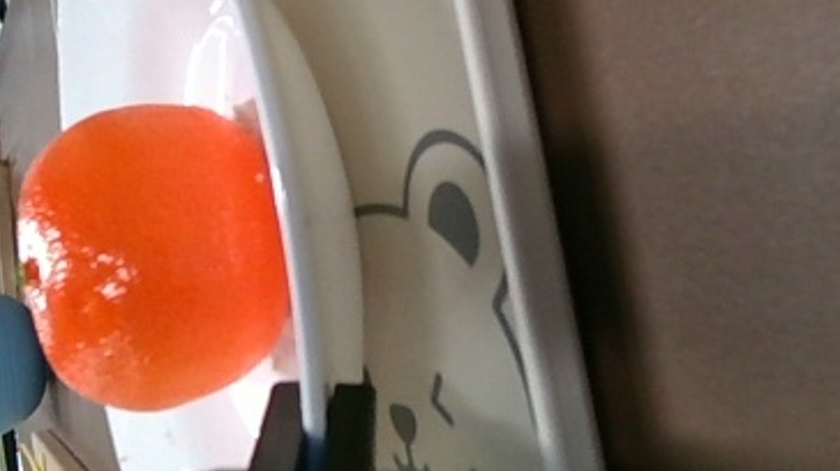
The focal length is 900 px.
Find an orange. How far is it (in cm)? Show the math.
Position in the image: (146, 220)
Endpoints: (127, 107), (176, 403)
Apparent size = sqrt((176 - 127)^2 + (403 - 107)^2) = 300 px
Actual size: about 7.1 cm
Distance = focal length * actual size / apparent size = 900 * 7.1 / 300 = 21.3 cm
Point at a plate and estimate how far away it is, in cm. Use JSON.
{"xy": [162, 24], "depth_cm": 26.4}
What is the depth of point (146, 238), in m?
0.195
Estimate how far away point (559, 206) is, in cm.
13.9
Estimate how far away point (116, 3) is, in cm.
27.2
